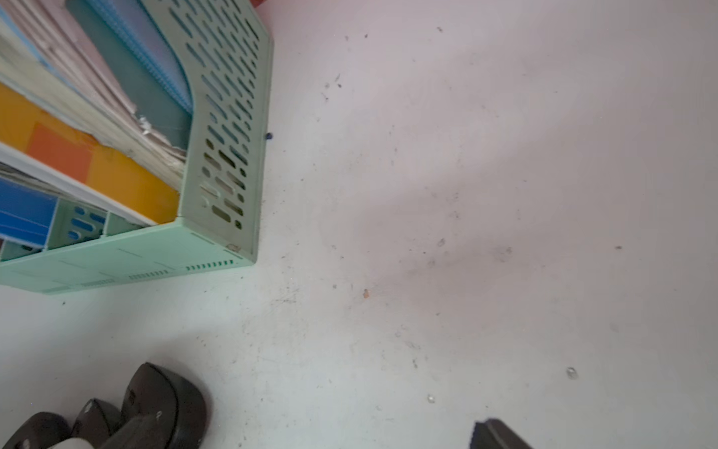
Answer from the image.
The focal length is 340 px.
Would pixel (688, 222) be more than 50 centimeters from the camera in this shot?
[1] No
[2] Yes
[1] No

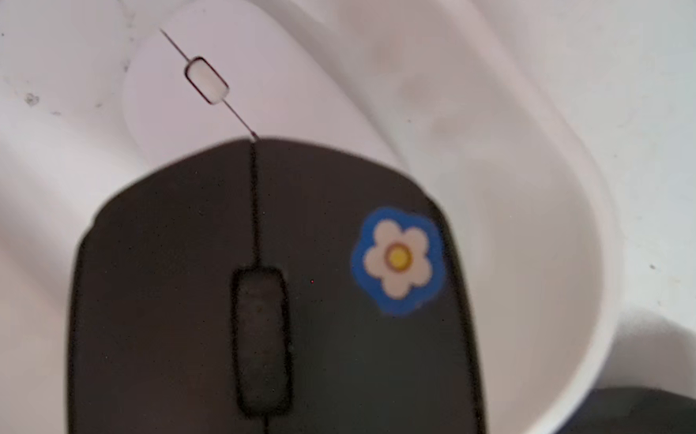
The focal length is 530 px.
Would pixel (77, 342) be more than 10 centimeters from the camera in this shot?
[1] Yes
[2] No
[2] No

